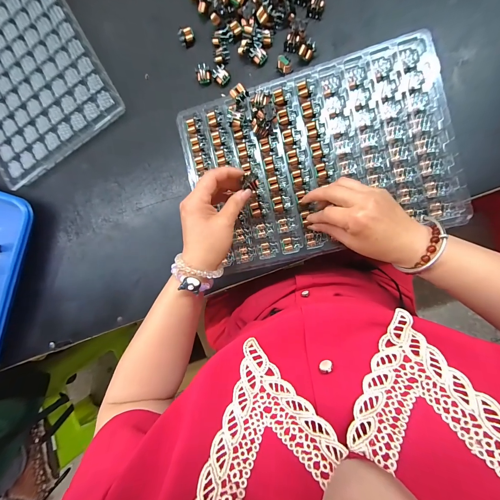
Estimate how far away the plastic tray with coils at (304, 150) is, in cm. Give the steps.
Endpoints: (190, 184), (452, 125)
Physical span ≈ 35.7 cm
Span in the image = sqrt((452 - 190)^2 + (184 - 125)^2) = 269 px
Focal length ≈ 250 px
Distance from the camera = focal length * physical span / span in the image = 250 * 35.7 / 269 = 33.2 cm
